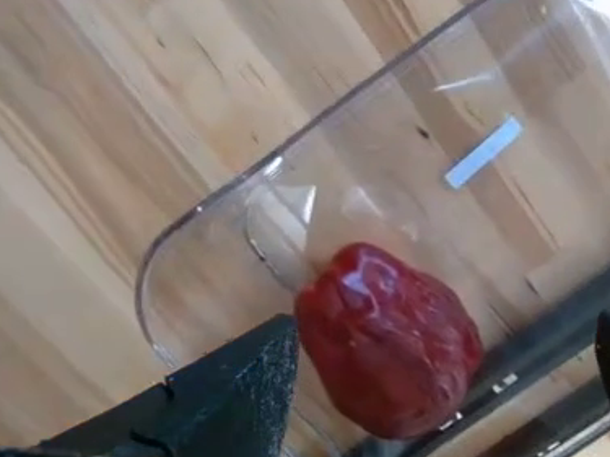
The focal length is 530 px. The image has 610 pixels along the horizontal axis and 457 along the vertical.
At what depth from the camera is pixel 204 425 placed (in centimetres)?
6.9

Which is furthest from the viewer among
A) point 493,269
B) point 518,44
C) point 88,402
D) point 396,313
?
point 88,402

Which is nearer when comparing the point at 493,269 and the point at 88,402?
the point at 493,269

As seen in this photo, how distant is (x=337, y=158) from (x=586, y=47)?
0.132 metres

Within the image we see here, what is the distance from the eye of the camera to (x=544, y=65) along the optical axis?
24.0 centimetres

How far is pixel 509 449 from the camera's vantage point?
0.284m

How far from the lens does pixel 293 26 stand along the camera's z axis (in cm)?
24.6

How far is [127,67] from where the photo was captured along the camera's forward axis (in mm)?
255

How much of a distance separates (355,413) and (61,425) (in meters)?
0.174

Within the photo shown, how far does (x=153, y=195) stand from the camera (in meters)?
0.269

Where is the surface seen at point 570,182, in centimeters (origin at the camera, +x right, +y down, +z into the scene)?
(13.6, -2.4, 25.3)

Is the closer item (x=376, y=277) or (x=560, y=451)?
(x=376, y=277)

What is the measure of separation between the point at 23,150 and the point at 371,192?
0.161 meters

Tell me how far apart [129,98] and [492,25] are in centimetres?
17.1

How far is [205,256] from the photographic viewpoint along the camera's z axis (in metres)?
0.275

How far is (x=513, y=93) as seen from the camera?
0.244m

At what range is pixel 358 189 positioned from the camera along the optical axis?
0.261 metres

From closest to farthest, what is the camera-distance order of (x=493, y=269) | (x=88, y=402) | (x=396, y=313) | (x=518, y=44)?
1. (x=396, y=313)
2. (x=518, y=44)
3. (x=493, y=269)
4. (x=88, y=402)

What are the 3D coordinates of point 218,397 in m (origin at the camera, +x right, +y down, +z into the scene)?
(-0.011, 0.023, 0.073)

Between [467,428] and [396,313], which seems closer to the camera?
[396,313]

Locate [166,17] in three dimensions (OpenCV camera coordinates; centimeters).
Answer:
(-5.9, -9.3, 24.8)

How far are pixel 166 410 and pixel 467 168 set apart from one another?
21.7cm

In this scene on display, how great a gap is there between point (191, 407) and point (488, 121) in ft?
0.724
